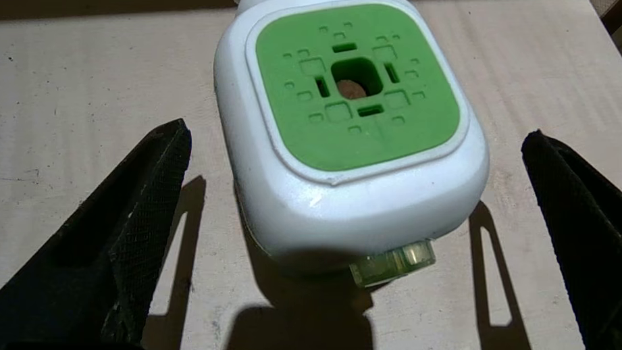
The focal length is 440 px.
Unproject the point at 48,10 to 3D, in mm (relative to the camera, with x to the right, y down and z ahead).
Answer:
(-112, -70, 183)

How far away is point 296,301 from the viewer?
147mm

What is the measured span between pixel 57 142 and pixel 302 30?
11.4 cm

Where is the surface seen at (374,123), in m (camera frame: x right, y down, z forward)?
(0.012, -0.010, 0.082)

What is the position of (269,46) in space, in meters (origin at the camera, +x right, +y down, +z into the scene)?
(-0.009, -0.026, 0.088)

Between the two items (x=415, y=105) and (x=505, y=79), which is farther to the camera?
(x=505, y=79)

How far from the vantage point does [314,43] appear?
0.291 feet

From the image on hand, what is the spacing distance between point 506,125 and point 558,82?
0.038 m

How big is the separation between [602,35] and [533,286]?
13.8 centimetres

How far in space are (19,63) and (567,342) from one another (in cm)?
22.4

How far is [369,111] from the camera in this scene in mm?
86

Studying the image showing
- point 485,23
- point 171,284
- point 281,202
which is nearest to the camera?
point 281,202

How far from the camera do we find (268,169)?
0.265ft

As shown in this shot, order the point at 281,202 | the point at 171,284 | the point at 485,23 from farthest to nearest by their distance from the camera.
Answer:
the point at 485,23 > the point at 171,284 > the point at 281,202

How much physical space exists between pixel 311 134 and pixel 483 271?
104mm

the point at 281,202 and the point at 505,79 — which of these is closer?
the point at 281,202

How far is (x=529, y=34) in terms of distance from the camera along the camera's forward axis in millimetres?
206

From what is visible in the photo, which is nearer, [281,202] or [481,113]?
[281,202]

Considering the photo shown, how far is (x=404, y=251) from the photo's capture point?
0.291ft

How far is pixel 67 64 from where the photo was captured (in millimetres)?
170

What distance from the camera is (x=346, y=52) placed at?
0.289ft

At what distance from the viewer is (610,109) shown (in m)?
0.188

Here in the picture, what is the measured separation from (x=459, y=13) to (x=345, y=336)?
15.9cm
